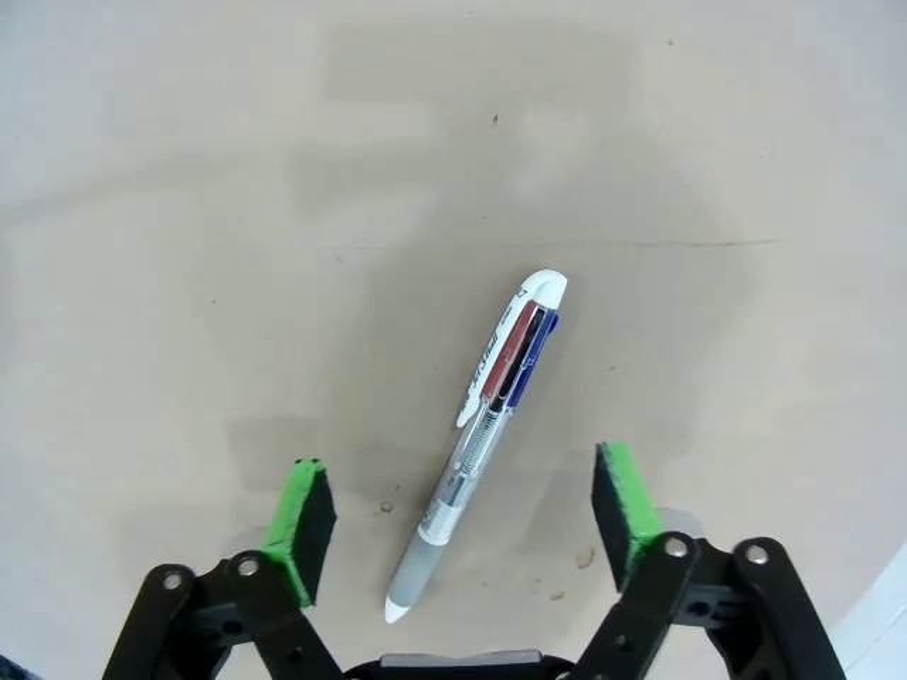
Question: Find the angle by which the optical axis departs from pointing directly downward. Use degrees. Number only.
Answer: 23

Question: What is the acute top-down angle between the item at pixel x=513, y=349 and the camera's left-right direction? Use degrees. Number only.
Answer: 71

